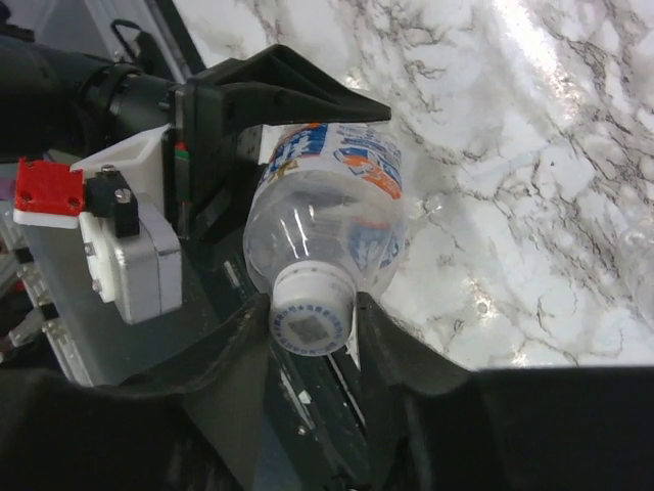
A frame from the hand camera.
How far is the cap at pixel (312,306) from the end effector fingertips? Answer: ~16 millimeters
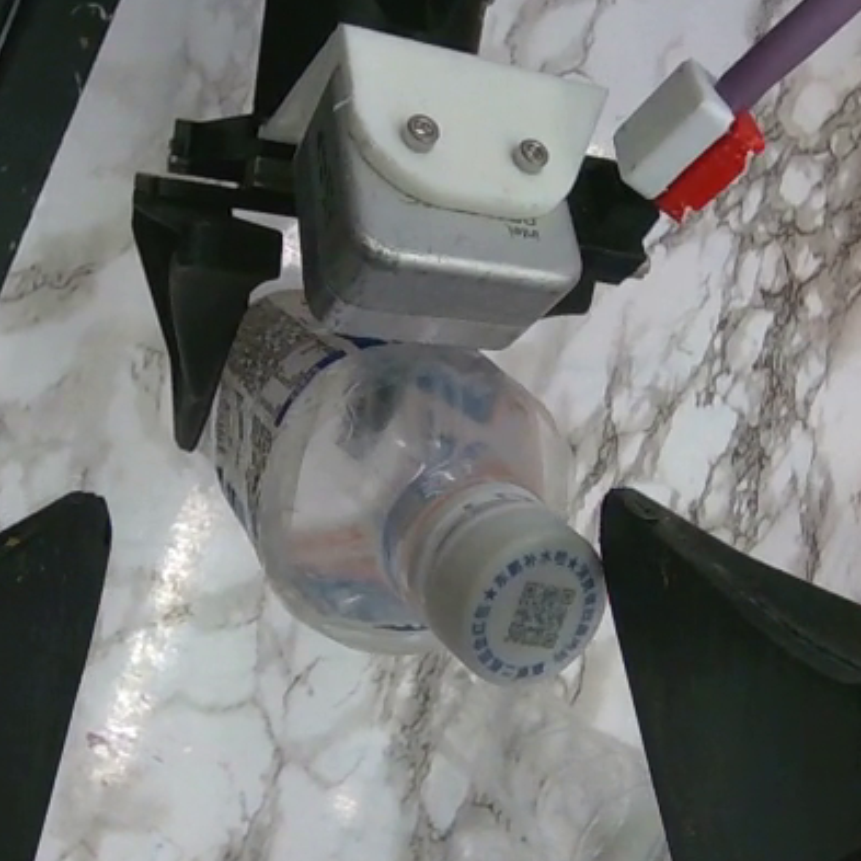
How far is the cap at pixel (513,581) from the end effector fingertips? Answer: ~30 millimeters
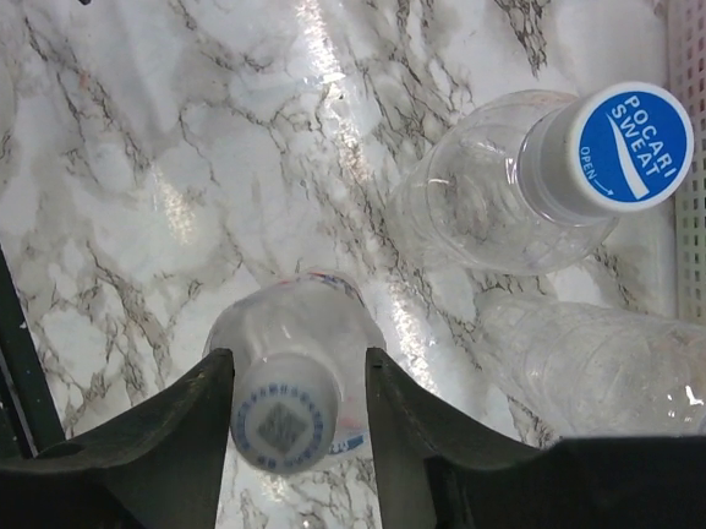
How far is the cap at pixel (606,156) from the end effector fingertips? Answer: ~97 millimeters
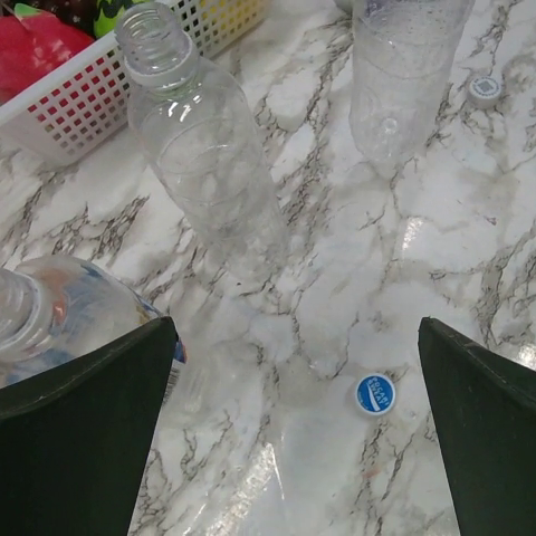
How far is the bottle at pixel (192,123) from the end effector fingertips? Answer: ~121 millimeters
